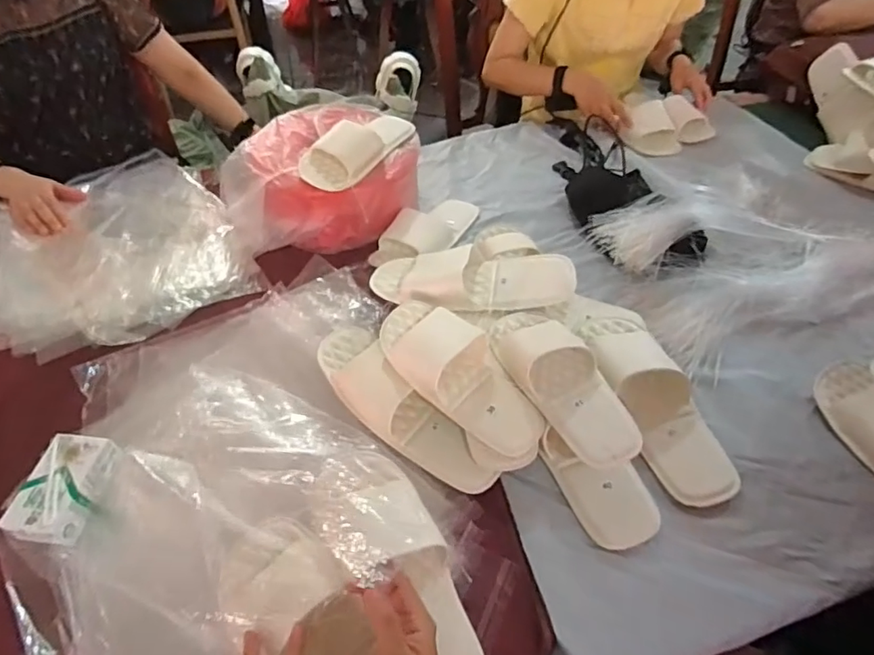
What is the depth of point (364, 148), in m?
0.843
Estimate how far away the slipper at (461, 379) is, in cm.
63.4
